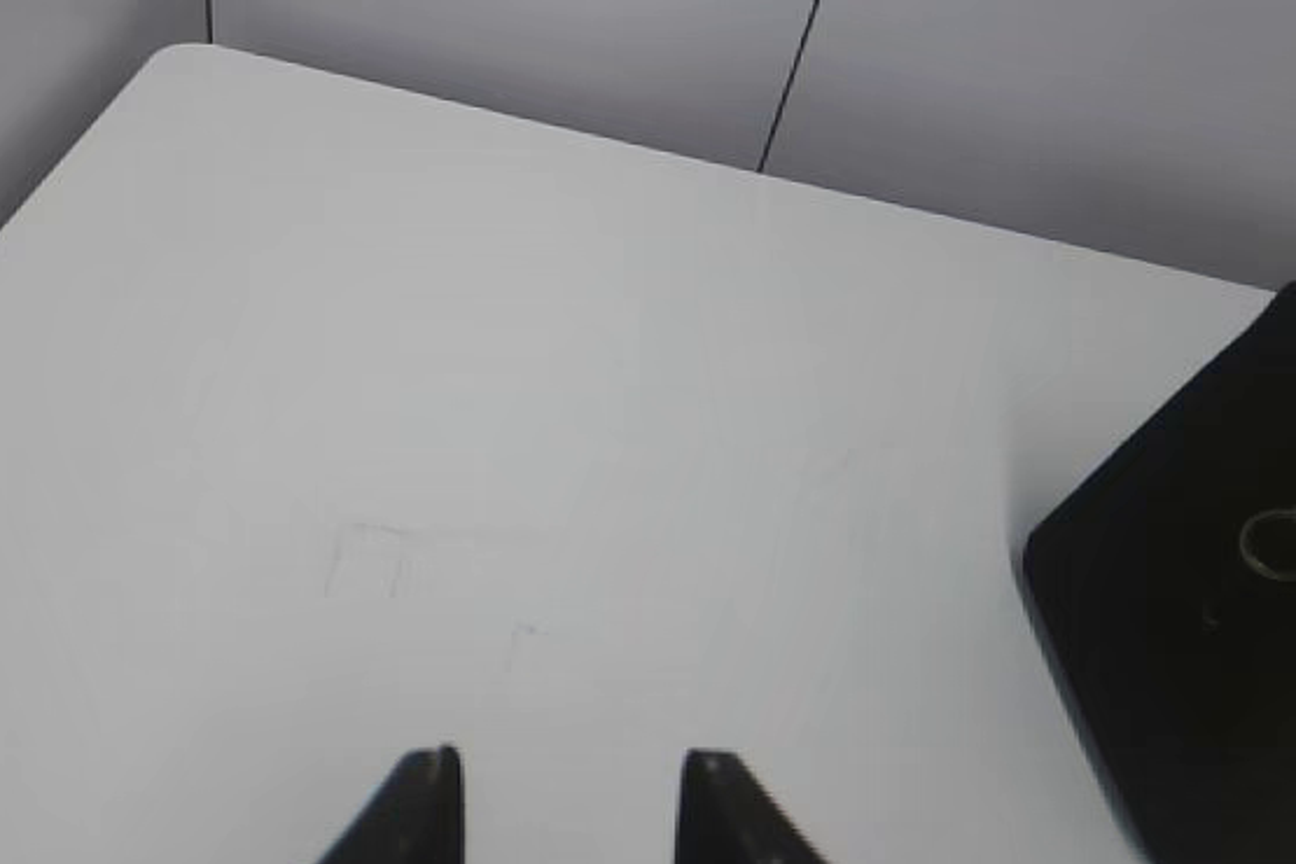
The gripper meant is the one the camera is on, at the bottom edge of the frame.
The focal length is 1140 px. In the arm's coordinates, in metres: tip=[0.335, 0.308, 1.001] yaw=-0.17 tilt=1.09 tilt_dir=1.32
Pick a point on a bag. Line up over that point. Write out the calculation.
Bag: at (1178, 680)
Where the gripper would land: below the image
Offset right in the image ≈ 0.222 m
Offset up in the image ≈ 0.153 m
Image right, in the arm's axes = (cos(yaw), sin(yaw)) = (cos(-0.17), sin(-0.17)) = (0.986, -0.169)
Image up, in the arm's axes = (-sin(yaw), cos(yaw)) = (0.169, 0.986)
Move = offset right * image right + offset up * image up = 0.222 * (0.986, -0.169) + 0.153 * (0.169, 0.986) = (0.245, 0.113) m
Target = tip + move = (0.335, 0.308) + (0.245, 0.113) = (0.580, 0.421) m
Length of the move = sqrt(0.245^2 + 0.113^2) = 0.270 m
Lined up before the move (within 0.02 m)? 0.270 >= 0.02, so no
